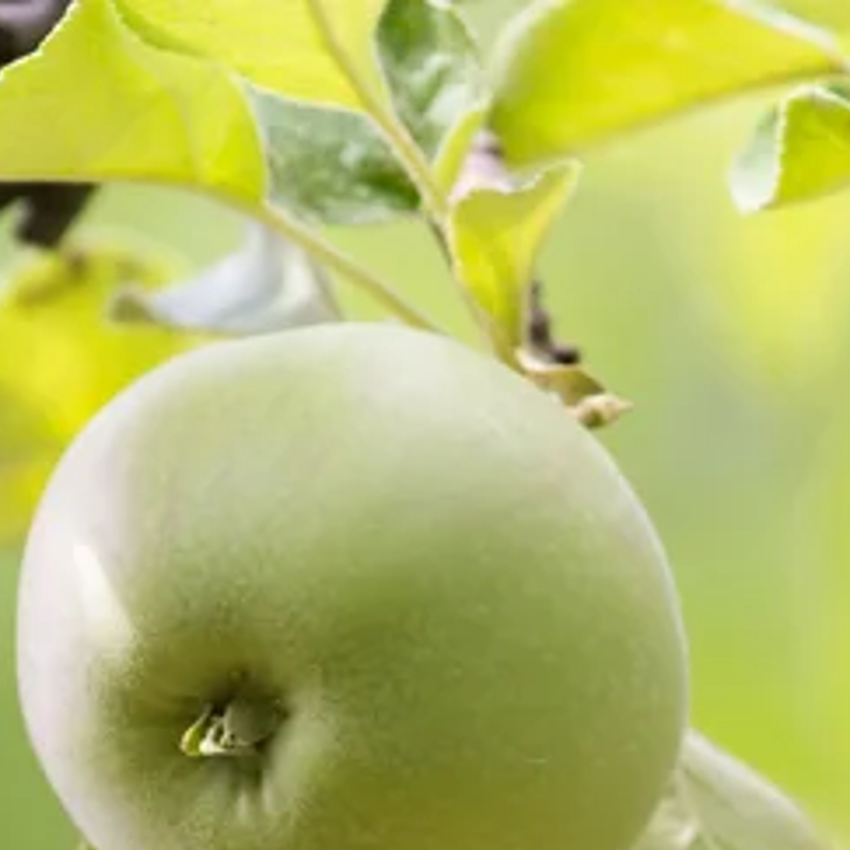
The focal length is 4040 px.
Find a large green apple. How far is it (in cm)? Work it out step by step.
Location: (355, 648)
Edges: (68, 452), (634, 837)
Apparent span = √((634 - 68)² + (837 - 452)²) = 685 px
Real span ≈ 6.4 cm
Distance from the camera = focal length · real span / apparent span = 4040 · 6.4 / 685 = 37.7 cm
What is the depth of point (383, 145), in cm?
42.9
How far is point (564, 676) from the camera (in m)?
0.372
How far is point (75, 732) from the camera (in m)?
0.386
